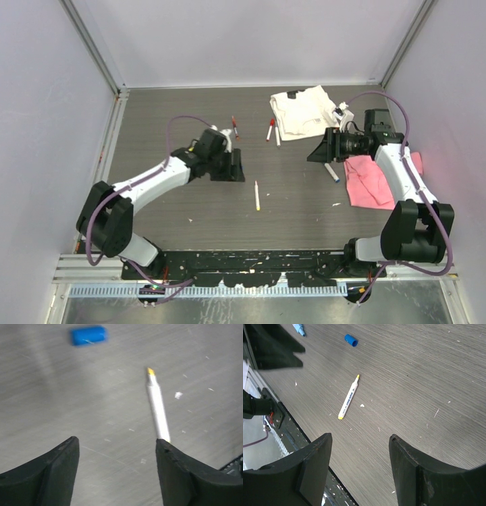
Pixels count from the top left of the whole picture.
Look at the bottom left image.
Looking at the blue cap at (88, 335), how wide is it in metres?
Approximately 0.016 meters.
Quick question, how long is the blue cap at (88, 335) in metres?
Approximately 0.036 meters.
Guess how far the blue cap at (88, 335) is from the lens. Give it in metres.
Approximately 0.183 meters.
